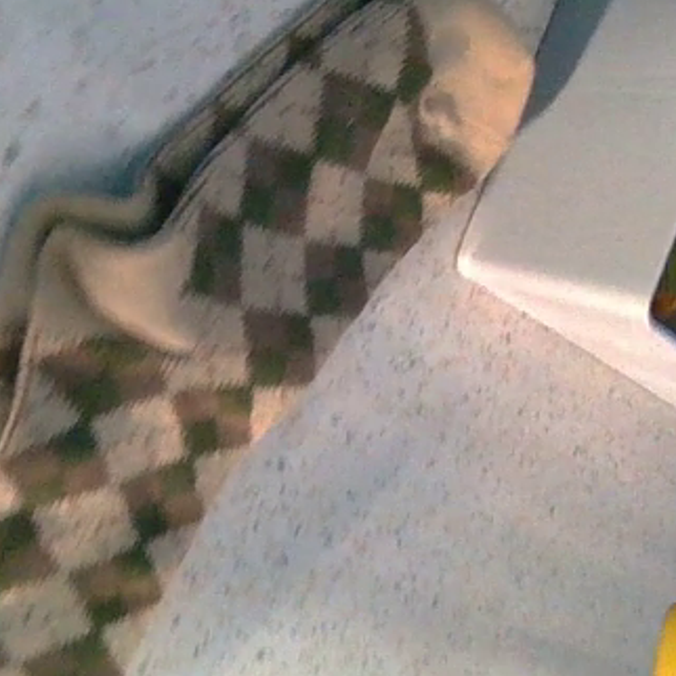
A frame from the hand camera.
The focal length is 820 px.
If you swept your gaze across the photo from one side edge to the other, which edge, right or left, should you start from to reach the grey plastic compartment tray at pixel (x=611, y=156) as late as possible?
=> Left
With x growing to the right, is centre_x minus the sock at pixel (x=236, y=387)'s x greater than zero?
=> Yes
